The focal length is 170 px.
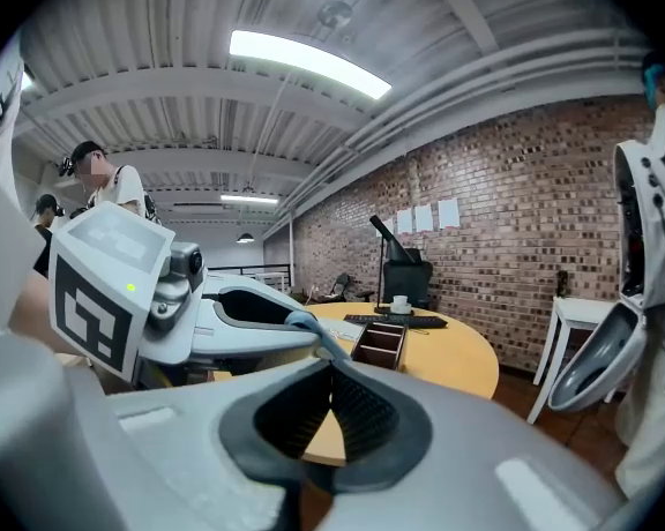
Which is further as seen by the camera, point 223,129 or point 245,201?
point 245,201

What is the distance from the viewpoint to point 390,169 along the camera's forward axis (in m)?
2.184

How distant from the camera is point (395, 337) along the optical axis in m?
0.384

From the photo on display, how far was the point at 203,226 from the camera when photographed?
4657 mm

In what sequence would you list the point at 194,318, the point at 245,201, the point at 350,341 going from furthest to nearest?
the point at 245,201, the point at 350,341, the point at 194,318

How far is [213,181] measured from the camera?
347.7cm

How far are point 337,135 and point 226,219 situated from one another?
4171 mm

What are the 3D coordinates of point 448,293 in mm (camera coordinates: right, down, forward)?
(1224, 291, 1625)

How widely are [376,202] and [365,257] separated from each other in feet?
2.826

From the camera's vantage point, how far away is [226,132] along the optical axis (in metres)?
2.040

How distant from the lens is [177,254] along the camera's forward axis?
0.100 meters

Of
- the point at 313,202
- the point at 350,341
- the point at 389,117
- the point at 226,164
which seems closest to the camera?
the point at 350,341

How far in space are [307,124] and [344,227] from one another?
5.864ft

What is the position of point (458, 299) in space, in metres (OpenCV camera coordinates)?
(1.285, 0.337, 1.524)

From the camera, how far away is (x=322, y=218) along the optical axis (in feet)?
12.360

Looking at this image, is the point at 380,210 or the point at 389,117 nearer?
the point at 389,117

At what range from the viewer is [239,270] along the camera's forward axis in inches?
187.83

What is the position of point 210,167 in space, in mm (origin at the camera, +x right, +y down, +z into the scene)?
(-2030, -1651, 2368)

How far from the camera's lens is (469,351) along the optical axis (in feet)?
1.412

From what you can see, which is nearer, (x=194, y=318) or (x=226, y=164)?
(x=194, y=318)

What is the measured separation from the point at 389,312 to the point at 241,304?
0.853 meters

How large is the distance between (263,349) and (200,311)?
53mm

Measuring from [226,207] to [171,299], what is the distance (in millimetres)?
5685
